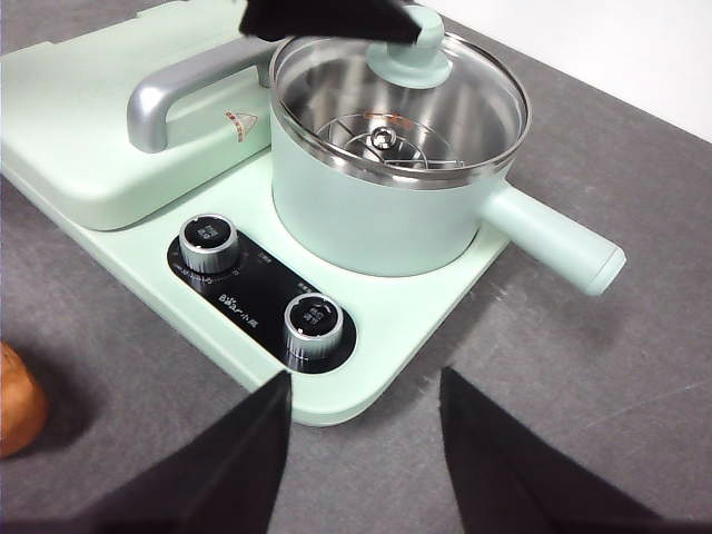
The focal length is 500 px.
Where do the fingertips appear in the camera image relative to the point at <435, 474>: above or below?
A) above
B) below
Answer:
A
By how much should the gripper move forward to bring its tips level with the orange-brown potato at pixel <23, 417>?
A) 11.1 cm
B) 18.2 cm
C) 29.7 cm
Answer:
A
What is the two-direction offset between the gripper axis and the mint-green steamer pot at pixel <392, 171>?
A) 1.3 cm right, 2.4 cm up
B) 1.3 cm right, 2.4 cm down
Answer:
A
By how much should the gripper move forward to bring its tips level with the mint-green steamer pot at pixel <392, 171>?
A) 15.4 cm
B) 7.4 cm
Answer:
A
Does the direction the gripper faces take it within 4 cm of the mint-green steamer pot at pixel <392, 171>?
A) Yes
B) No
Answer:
A
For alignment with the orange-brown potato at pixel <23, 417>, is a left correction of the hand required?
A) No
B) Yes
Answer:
B
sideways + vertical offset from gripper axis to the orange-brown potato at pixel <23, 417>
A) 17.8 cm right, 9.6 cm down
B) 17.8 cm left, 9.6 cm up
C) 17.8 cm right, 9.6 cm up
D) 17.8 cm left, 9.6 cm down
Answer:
D
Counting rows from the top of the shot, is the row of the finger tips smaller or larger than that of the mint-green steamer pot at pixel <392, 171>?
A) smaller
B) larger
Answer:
B
